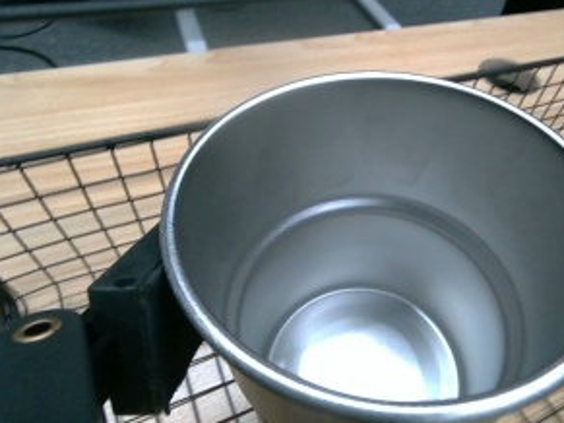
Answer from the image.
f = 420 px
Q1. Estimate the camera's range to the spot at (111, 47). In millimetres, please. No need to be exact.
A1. I'd estimate 1434 millimetres.

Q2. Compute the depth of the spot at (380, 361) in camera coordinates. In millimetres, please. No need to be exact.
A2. It's 111 millimetres away.

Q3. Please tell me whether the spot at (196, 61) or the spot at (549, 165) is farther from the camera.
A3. Looks like the spot at (196, 61).

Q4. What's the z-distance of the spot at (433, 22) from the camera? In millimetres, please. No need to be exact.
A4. 1629 millimetres from the camera.

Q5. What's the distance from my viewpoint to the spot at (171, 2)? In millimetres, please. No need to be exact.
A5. Estimated at 117 millimetres.

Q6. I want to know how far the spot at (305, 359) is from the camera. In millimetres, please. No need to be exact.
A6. About 113 millimetres from the camera.

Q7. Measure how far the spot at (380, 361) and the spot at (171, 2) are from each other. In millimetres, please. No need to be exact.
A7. That's roughly 113 millimetres.

